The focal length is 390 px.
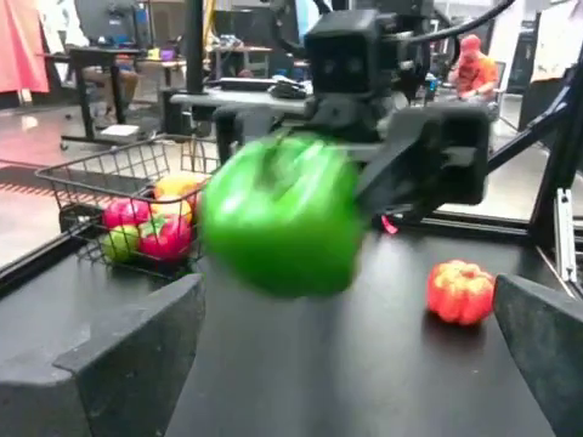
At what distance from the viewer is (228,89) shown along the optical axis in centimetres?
123.4

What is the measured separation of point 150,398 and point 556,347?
84mm

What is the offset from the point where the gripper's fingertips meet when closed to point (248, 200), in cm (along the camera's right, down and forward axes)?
(-3.6, -2.8, 6.3)

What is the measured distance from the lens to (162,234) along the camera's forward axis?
53.3 cm

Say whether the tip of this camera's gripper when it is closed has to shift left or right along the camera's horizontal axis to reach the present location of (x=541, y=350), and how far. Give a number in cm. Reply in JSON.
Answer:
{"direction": "right", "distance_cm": 3.8}

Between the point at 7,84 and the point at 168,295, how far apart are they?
601.8 centimetres

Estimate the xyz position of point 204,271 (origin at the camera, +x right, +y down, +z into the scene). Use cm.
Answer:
(-11.8, 7.2, 54.4)

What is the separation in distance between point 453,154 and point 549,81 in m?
4.80

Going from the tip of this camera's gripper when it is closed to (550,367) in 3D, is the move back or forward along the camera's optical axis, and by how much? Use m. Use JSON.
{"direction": "back", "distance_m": 0.028}

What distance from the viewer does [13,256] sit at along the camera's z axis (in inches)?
85.12

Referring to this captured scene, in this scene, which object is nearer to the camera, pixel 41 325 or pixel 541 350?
pixel 541 350

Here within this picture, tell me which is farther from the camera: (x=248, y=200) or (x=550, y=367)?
(x=248, y=200)

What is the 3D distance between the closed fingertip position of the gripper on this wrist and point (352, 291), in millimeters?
408

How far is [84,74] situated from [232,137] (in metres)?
4.12

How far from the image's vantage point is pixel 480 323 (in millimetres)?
448

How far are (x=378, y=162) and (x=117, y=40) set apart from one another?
418.1 centimetres

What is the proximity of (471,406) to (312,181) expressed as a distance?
29.7 centimetres

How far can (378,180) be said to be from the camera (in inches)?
7.73

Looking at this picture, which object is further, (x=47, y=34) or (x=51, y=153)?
(x=47, y=34)

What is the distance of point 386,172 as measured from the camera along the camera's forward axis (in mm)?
202

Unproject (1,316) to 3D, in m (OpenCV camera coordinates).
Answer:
(-0.319, 0.108, 0.450)

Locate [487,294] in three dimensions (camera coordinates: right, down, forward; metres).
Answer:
(0.220, 0.085, 0.425)

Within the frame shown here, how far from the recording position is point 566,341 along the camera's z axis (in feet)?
0.25

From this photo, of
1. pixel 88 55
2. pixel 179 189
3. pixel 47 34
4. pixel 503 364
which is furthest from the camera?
pixel 47 34

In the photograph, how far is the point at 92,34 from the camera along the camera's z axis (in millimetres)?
3546

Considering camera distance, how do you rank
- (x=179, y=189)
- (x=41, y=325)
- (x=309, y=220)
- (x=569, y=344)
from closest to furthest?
(x=569, y=344), (x=309, y=220), (x=41, y=325), (x=179, y=189)

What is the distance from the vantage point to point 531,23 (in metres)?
4.38
